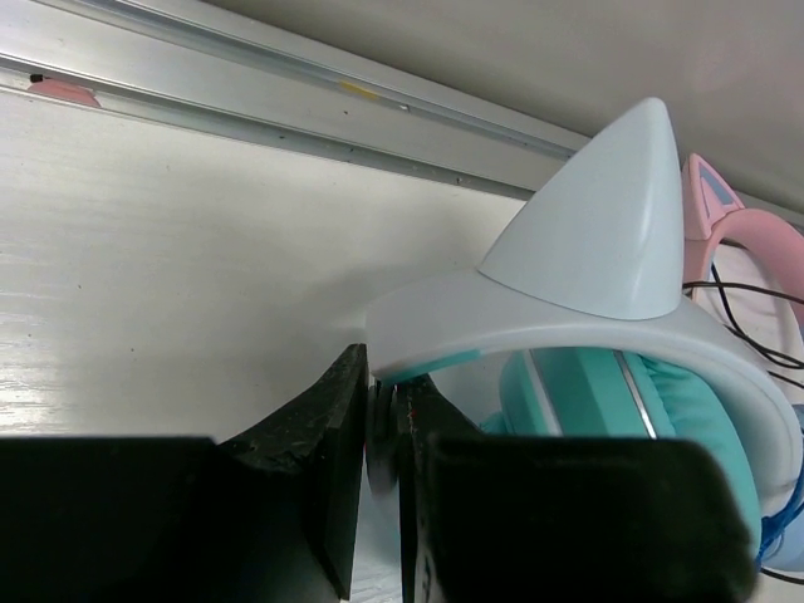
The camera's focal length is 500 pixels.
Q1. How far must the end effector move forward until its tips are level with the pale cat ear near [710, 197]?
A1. approx. 14.1 cm

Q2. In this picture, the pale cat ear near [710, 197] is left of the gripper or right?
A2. right

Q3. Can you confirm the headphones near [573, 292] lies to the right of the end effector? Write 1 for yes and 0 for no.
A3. 1

